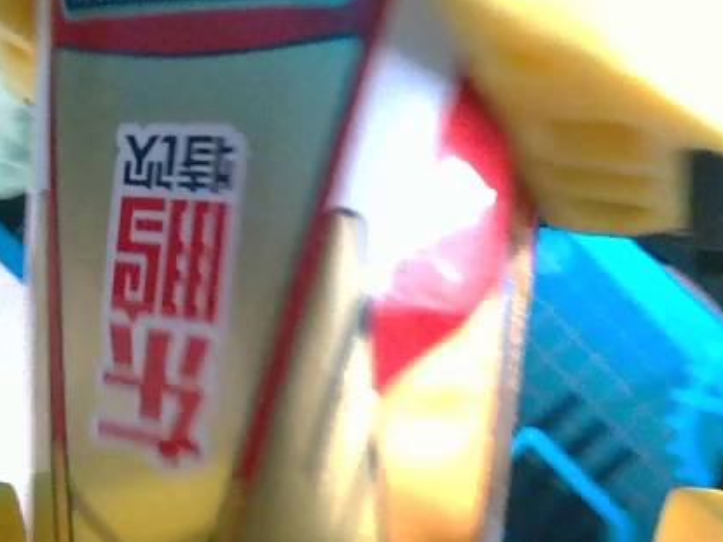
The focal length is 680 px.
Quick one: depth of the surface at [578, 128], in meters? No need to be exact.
0.07m.
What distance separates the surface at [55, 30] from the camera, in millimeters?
71mm.
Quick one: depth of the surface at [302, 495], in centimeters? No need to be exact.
6cm.
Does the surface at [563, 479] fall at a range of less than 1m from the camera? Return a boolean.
True
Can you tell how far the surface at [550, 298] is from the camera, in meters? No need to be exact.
0.70m.
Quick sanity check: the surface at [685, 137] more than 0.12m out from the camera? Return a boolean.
False
